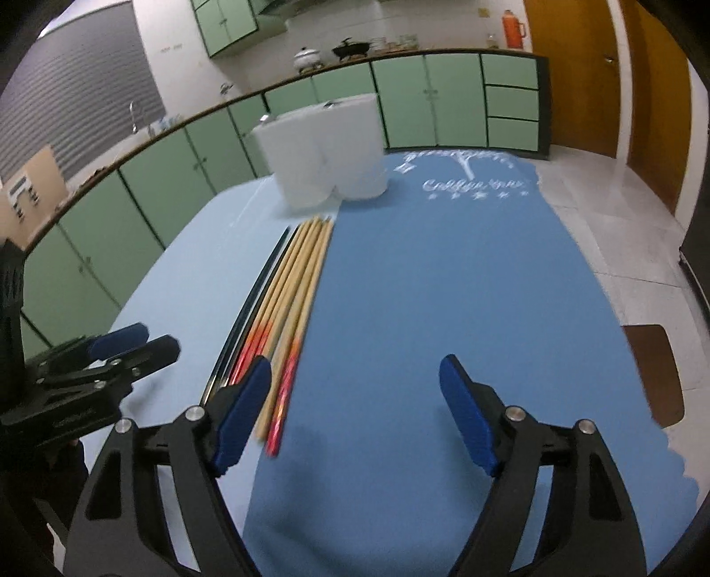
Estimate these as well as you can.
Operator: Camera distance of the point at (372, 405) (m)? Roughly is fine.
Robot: 0.15 metres.
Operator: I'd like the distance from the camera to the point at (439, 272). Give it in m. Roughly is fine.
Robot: 0.21 metres.
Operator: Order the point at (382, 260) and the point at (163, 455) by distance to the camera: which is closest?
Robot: The point at (163, 455).
